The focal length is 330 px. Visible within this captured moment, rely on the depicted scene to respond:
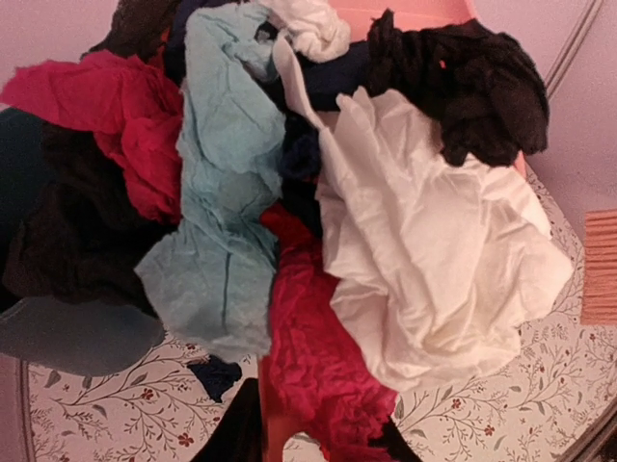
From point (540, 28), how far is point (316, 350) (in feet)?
2.613

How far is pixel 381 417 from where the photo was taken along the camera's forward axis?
0.205 ft

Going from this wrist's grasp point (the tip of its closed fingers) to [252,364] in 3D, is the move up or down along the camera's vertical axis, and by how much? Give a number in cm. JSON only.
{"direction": "down", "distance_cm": 12.4}

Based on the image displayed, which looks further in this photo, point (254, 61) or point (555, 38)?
point (555, 38)

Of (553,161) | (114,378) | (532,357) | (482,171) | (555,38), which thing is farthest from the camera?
(553,161)

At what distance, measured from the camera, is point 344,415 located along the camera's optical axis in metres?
0.063

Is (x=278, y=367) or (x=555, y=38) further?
(x=555, y=38)

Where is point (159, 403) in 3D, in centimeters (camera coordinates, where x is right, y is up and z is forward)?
(-18.4, -22.3, 34.5)

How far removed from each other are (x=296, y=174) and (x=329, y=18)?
0.140ft

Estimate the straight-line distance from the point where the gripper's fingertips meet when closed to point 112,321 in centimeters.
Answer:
22.6

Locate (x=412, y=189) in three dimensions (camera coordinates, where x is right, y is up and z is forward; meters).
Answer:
(0.019, 0.007, 0.058)

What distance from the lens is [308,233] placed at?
0.075 metres

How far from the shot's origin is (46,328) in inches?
6.43

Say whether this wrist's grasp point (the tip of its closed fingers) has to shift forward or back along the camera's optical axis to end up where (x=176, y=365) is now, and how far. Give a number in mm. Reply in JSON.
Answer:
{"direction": "forward", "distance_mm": 284}

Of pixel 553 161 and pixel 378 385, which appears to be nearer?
pixel 378 385

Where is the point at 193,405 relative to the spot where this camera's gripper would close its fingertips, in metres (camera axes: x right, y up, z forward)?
(-0.140, -0.171, 0.258)

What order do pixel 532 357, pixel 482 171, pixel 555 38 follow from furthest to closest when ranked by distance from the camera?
pixel 555 38 > pixel 532 357 > pixel 482 171

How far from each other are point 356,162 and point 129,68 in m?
0.060

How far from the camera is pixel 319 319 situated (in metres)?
0.069

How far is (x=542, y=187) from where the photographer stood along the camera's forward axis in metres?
0.678

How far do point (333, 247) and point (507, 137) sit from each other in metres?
0.041

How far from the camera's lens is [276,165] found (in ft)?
0.233

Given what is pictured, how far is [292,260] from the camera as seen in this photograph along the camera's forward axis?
2.89 inches

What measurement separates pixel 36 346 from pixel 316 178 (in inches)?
9.39

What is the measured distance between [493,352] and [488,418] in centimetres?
46.4

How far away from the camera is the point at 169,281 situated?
6.7 centimetres

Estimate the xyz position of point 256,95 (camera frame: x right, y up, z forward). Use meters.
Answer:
(-0.010, 0.028, 0.065)
